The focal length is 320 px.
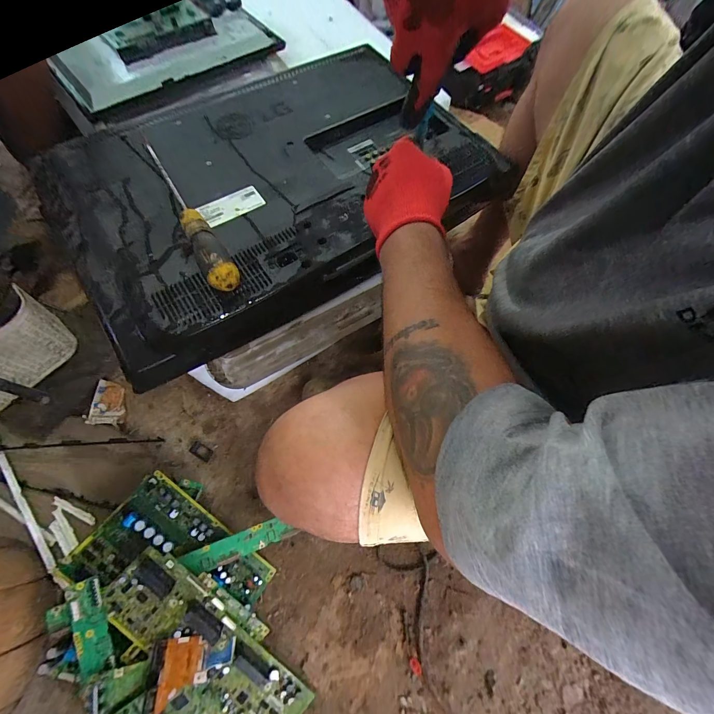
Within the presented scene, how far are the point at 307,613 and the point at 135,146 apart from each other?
0.820 meters

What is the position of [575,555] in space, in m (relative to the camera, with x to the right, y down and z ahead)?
(0.082, 0.074, 0.119)

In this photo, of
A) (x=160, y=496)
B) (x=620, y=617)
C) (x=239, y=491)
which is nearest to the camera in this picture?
(x=620, y=617)

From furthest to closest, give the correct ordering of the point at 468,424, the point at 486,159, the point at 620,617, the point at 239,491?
the point at 239,491, the point at 486,159, the point at 468,424, the point at 620,617

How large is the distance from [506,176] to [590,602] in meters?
0.549

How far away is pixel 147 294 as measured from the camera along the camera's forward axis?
0.363m

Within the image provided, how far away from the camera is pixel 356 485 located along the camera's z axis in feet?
0.737

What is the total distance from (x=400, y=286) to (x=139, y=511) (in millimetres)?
618

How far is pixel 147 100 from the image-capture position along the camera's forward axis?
0.603 m

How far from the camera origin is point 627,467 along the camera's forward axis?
12.1 centimetres

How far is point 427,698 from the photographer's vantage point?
548 millimetres

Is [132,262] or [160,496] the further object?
[160,496]

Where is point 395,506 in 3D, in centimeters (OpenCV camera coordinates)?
(2.8, 10.8, 23.2)

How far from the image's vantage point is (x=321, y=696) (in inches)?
21.31

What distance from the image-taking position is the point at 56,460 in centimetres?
62.7

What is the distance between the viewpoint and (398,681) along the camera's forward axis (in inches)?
21.90

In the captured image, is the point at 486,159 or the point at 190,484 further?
the point at 190,484

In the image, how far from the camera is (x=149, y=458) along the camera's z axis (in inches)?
25.92

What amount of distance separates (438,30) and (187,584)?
741 millimetres

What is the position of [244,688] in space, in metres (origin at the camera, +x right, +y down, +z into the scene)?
(-0.183, 0.537, 0.518)

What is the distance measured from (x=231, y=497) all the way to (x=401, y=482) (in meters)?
0.545

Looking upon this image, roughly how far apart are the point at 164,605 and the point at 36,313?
59.1 centimetres
